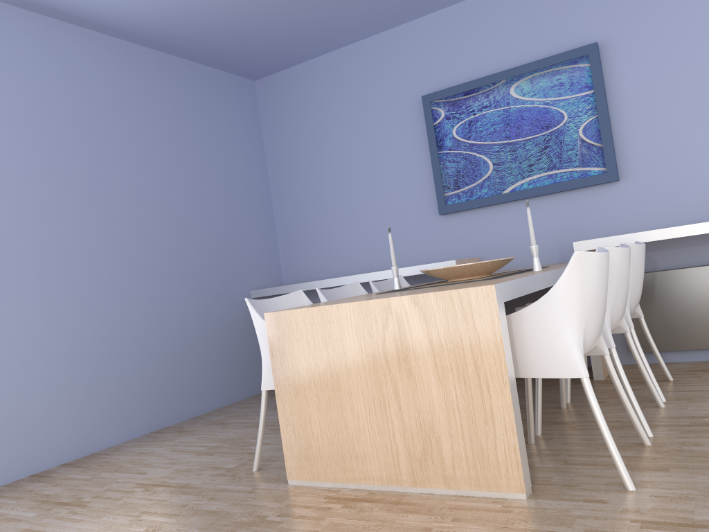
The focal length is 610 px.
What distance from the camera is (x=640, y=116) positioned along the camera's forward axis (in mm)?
3904

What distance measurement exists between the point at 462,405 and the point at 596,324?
21.9 inches

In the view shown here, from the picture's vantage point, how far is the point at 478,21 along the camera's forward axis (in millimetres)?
4414

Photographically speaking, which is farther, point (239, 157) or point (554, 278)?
point (239, 157)

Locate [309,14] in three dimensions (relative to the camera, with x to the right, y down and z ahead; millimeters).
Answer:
(-319, -1768, 4313)

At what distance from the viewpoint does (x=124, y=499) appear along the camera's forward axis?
268cm

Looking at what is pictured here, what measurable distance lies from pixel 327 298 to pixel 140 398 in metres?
1.53

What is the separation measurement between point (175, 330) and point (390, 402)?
250 centimetres

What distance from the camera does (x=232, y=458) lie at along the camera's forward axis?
3.10 metres

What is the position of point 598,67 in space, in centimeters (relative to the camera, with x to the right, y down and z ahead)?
(157, -128, 395)

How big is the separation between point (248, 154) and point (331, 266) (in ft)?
3.96

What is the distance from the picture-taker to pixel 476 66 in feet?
14.6

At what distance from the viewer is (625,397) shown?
241 cm

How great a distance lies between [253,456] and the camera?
3.07 m

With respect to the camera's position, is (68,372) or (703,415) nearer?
(703,415)

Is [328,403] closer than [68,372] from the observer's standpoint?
Yes

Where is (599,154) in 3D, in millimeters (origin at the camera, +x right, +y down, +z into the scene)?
(1586, -725, 3979)

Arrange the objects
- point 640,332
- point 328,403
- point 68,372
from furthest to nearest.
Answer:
point 640,332
point 68,372
point 328,403

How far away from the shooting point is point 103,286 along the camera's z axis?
390 cm

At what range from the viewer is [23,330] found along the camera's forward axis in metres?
3.42

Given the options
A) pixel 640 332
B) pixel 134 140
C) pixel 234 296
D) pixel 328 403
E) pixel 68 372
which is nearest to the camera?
pixel 328 403

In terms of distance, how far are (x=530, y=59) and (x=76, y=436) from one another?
149 inches

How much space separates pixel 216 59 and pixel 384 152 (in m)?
1.53
